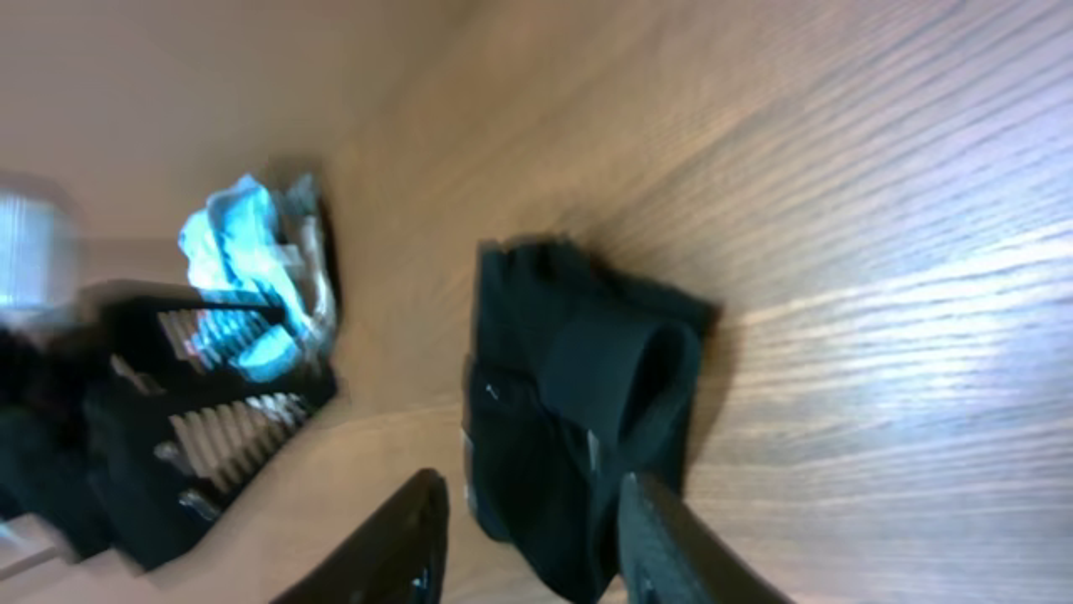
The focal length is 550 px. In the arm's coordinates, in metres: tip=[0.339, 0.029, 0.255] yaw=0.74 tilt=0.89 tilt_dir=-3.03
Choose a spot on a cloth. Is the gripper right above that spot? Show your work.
Cloth: at (587, 334)
Where the gripper would land: (894, 386)
Gap right in the picture ≈ -0.142 m
Gap up in the picture ≈ 0.025 m
Picture right, in the arm's axes = (cos(yaw), sin(yaw)) = (cos(0.74), sin(0.74)) = (0.738, 0.674)
Picture up, in the arm's axes = (-sin(yaw), cos(yaw)) = (-0.674, 0.738)
Move = gap right * picture right + gap up * picture up = -0.142 * (0.738, 0.674) + 0.025 * (-0.674, 0.738) = (-0.122, -0.077) m
Goal = tip + move = (0.339, 0.029) + (-0.122, -0.077) = (0.217, -0.048) m
Length of the move = sqrt((-0.122)^2 + (-0.077)^2) = 0.144 m
Lined up (within 0.02 m)? 0.144 >= 0.02, so no
